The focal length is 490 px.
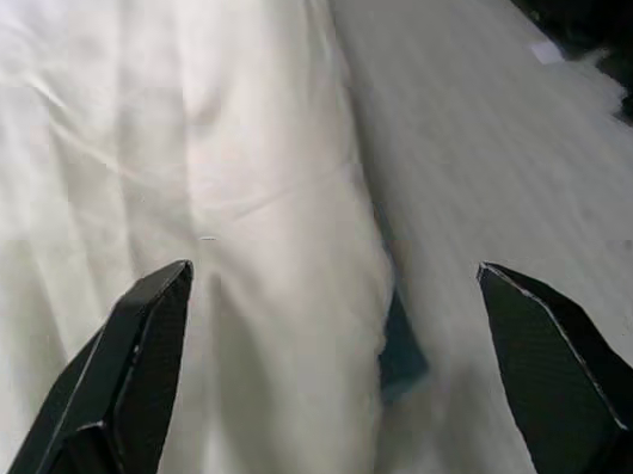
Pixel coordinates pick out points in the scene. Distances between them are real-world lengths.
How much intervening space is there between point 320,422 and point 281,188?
69 mm

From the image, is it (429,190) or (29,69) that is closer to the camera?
(29,69)

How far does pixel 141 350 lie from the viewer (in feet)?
0.256

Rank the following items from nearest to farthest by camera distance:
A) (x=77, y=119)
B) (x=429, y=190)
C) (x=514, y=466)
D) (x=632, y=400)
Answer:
1. (x=632, y=400)
2. (x=77, y=119)
3. (x=514, y=466)
4. (x=429, y=190)

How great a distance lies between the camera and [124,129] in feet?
0.469

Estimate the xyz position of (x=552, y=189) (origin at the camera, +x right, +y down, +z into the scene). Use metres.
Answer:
(0.333, -0.069, 0.695)

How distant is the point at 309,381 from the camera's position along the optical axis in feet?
0.463

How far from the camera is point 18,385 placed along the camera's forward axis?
11.1 centimetres

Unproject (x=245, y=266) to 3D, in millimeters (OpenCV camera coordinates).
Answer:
(-21, 8, 141)

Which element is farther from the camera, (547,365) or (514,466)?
(514,466)

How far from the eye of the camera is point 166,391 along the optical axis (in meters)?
0.088

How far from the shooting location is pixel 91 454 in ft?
0.220

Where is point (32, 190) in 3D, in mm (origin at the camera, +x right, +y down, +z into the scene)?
(-77, -13, 127)

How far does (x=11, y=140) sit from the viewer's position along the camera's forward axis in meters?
0.131

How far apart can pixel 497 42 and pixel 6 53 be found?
2.852ft

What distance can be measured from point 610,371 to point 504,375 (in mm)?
30

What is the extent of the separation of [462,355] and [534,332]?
520 mm

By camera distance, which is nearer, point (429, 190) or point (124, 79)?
point (124, 79)

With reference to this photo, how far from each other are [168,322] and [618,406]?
0.074m

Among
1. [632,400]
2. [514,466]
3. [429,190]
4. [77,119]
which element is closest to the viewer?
[632,400]

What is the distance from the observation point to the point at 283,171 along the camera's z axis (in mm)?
149

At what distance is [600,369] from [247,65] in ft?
0.416

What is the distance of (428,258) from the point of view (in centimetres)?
65.2
